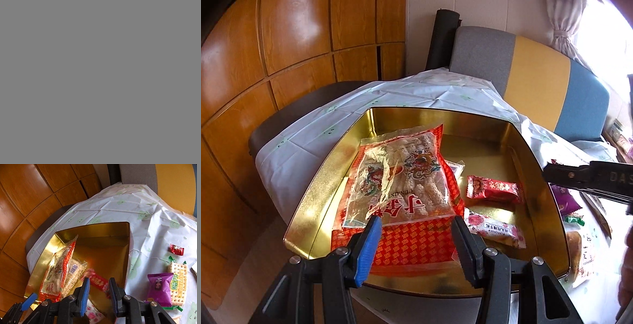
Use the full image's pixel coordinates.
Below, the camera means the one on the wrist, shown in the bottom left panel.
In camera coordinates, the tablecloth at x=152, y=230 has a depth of 23 cm.
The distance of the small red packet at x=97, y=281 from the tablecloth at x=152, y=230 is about 21 cm.
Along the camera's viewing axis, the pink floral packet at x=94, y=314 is 13 cm out.
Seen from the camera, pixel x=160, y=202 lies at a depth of 51 cm.
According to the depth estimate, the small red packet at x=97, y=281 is 19 cm from the camera.
